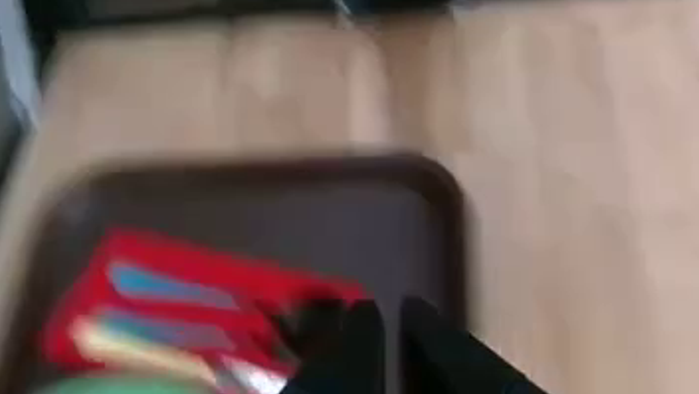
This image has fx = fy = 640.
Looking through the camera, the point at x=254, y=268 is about 48.6 centimetres away.
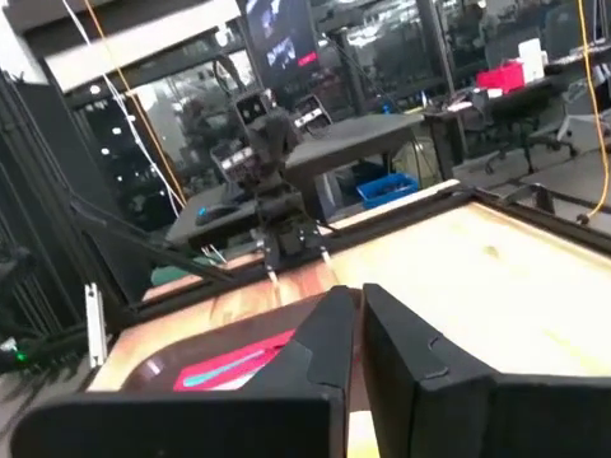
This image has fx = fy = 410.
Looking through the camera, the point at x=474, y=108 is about 227.5 centimetres away.
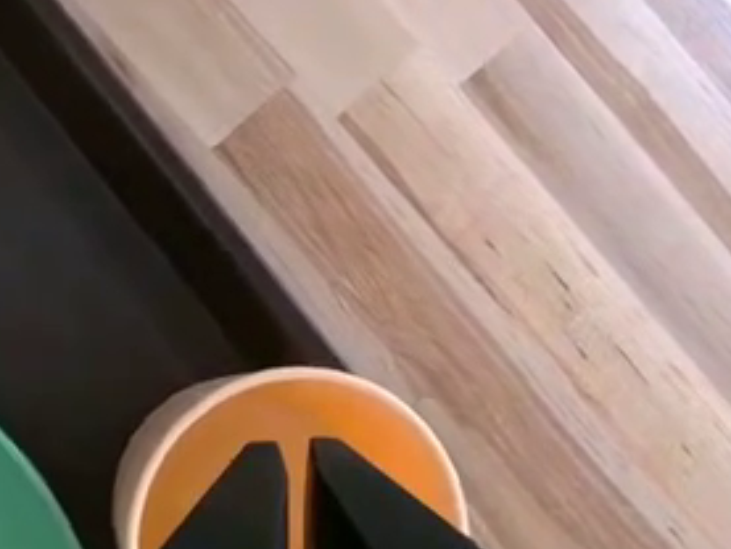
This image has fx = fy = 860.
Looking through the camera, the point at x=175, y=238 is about 29.5 centimetres away.
